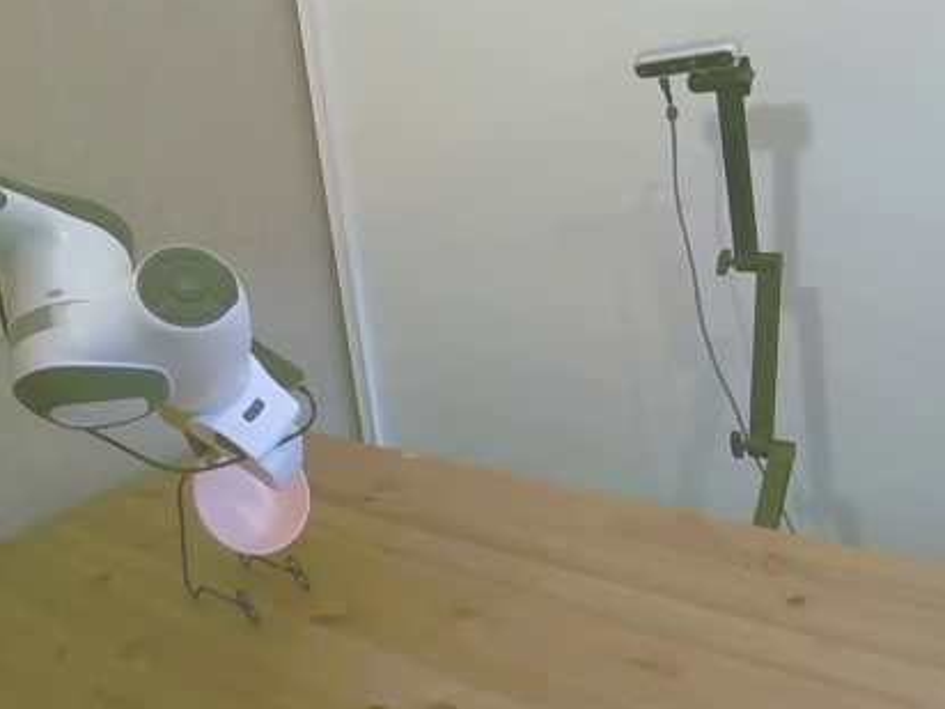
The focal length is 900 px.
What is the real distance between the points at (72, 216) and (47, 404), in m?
0.147
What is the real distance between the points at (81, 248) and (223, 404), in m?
0.164
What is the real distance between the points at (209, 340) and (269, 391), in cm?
13.4
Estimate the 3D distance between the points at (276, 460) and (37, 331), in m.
0.230
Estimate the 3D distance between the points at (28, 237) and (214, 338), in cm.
16.6
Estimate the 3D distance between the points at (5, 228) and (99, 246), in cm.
6.7
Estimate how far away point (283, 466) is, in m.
0.785
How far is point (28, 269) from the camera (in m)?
0.669
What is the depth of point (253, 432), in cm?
74.9
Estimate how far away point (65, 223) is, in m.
0.680
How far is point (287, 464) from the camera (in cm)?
79.1
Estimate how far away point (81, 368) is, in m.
0.634
